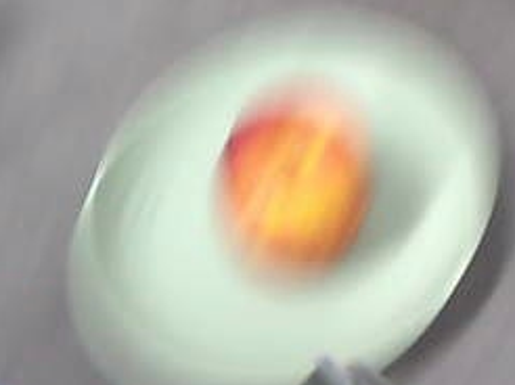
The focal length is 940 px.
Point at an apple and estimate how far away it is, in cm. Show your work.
Location: (294, 180)
Edge pixels: (296, 95), (296, 268)
Apparent size = 268 - 95 = 173 px
True size ≈ 7.9 cm
Distance = focal length × true size / apparent size = 940 × 7.9 / 173 = 42.9 cm
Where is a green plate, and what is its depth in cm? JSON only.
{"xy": [155, 316], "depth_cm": 45.2}
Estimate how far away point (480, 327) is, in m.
0.42
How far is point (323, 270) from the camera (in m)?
0.45
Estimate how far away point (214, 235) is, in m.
0.47
